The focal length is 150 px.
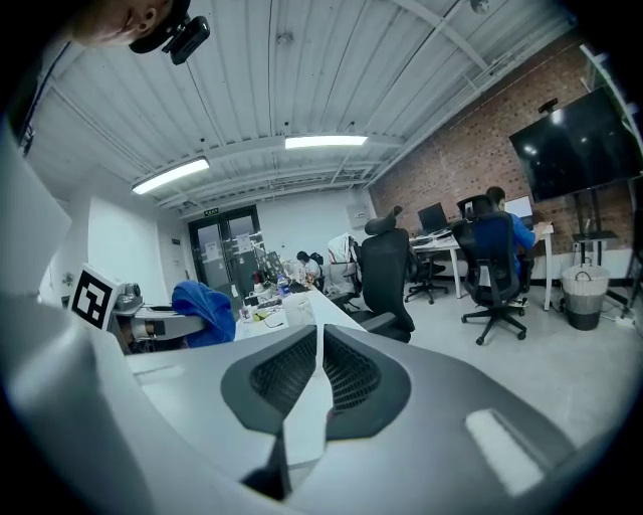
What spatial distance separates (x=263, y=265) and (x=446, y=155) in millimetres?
2962

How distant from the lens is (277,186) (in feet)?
10.53

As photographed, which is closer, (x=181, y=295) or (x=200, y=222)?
(x=181, y=295)

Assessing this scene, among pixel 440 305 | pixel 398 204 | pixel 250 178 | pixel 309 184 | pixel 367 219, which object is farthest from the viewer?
pixel 367 219

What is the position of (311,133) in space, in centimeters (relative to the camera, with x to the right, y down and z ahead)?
(-14.1, -178.8, 198.7)

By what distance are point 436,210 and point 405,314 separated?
6.224 feet

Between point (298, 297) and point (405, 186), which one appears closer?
point (298, 297)

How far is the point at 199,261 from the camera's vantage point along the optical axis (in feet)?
10.48

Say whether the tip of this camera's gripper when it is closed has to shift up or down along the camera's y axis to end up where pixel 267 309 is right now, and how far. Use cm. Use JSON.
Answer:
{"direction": "down", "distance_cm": 34.4}

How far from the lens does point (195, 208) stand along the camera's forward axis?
285.4cm

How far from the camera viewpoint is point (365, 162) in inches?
113.42

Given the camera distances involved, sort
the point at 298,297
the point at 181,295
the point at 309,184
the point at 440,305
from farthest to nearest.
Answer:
the point at 309,184 > the point at 440,305 > the point at 298,297 > the point at 181,295

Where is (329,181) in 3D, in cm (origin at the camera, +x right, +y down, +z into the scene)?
(18.7, -166.9, 349.1)

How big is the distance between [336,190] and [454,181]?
2.67 metres

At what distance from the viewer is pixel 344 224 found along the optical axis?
3.77 m

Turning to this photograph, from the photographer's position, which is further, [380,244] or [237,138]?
[237,138]

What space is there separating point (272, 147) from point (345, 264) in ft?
6.25

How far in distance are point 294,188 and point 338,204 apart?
3.820ft

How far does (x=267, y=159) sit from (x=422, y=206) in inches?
112.99

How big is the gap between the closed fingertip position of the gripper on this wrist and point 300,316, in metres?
0.22

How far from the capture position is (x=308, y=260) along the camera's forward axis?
9.369ft

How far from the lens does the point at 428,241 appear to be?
206.3 cm

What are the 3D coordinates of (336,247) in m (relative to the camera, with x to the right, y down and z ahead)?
(0.208, -0.041, 2.129)

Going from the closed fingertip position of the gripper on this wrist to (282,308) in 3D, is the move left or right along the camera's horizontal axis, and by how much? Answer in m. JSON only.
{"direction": "left", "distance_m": 0.242}

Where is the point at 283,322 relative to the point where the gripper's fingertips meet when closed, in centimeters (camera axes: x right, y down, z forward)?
(-17.8, 30.1, 59.6)

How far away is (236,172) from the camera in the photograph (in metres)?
2.37

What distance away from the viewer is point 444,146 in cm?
169.1
